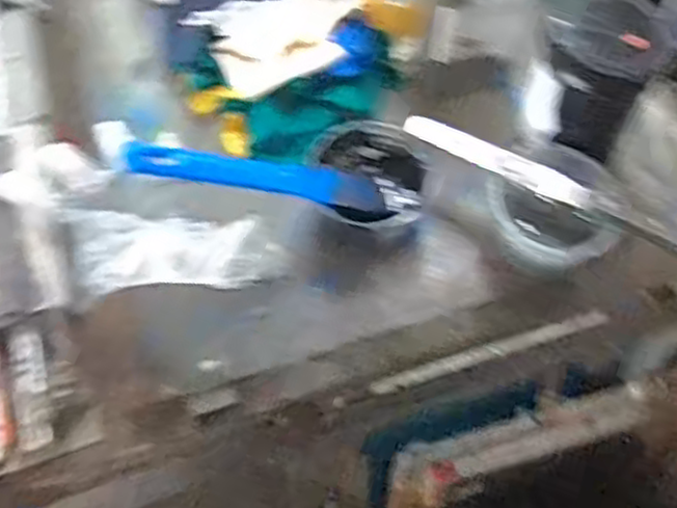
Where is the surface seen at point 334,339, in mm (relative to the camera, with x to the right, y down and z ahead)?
(-3, 75, 690)

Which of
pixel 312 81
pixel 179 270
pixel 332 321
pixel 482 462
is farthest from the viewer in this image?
pixel 482 462

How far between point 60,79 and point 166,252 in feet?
1.200

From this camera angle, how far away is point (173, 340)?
699 mm

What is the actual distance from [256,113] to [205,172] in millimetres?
184

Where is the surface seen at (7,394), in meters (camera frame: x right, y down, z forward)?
(-0.261, 0.110, 0.625)

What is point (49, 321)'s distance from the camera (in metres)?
0.684

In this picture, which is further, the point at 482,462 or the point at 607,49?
the point at 482,462

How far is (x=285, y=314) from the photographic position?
69.6 centimetres

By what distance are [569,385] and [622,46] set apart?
50.3 centimetres

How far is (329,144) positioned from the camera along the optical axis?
2.286 ft

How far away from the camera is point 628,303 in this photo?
0.849 meters

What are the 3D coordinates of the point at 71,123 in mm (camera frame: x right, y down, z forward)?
(-308, -152, 885)

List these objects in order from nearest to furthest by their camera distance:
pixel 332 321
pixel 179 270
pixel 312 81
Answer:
1. pixel 179 270
2. pixel 332 321
3. pixel 312 81

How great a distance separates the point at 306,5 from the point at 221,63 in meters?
0.121

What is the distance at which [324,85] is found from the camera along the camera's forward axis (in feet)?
2.543

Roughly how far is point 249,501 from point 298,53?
877 mm

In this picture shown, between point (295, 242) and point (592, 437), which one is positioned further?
point (592, 437)

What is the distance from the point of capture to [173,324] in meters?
0.712

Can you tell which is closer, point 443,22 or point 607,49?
point 607,49

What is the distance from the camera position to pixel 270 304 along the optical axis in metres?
0.700

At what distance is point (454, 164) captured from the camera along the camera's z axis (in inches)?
27.76

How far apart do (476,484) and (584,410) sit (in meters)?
0.169
